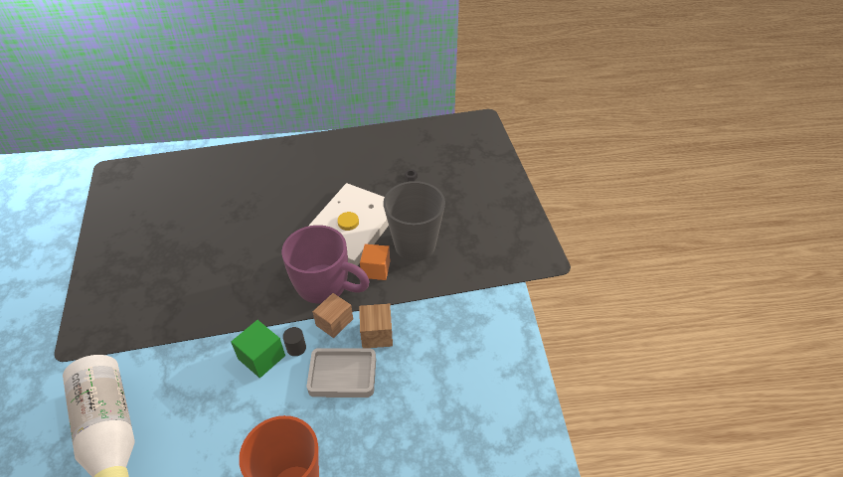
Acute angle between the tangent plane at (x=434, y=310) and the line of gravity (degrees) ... 90°
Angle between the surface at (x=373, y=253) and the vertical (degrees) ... 90°
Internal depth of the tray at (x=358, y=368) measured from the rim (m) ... 0.008 m
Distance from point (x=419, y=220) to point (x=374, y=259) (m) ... 0.093 m
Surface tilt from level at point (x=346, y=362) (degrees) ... 0°
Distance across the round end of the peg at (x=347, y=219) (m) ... 0.028 m
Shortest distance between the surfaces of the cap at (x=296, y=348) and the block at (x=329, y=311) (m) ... 0.023 m
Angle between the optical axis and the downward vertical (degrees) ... 42°
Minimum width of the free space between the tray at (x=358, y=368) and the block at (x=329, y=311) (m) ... 0.019 m
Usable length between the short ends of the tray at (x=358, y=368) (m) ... 0.063 m
